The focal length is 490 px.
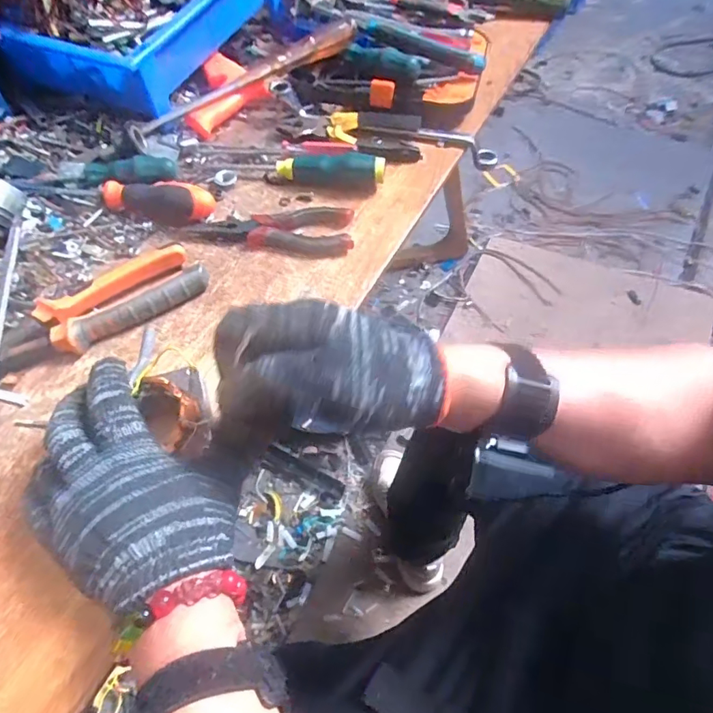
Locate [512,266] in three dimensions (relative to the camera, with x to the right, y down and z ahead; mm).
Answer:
(450, -259, 1438)

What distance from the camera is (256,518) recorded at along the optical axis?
1024 millimetres

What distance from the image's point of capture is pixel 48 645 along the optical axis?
0.917 ft

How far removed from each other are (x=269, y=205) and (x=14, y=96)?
330 millimetres

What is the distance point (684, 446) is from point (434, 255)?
48.83 inches

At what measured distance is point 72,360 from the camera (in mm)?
387

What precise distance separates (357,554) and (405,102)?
30.85 inches

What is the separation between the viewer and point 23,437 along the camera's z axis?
35.1 cm

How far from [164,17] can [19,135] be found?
20.6cm

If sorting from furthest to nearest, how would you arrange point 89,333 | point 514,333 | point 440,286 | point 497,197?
point 497,197
point 440,286
point 514,333
point 89,333

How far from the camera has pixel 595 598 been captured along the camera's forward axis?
1.182 feet

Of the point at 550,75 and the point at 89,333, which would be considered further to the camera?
the point at 550,75

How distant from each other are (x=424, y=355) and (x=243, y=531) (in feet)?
2.88

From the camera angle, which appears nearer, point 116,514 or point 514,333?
point 116,514

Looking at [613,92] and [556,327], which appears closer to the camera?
[556,327]

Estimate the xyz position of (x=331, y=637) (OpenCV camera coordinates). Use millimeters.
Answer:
(-46, 507, 854)

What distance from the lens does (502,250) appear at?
1.50m

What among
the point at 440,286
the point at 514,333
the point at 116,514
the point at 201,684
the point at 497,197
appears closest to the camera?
the point at 201,684

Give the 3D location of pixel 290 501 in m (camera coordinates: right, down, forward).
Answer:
(-0.145, 0.314, 1.038)

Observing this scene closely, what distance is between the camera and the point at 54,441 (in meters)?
0.28

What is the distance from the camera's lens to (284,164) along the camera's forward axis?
0.49m

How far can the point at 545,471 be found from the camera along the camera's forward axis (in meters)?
0.30

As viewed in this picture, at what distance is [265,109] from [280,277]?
255 mm
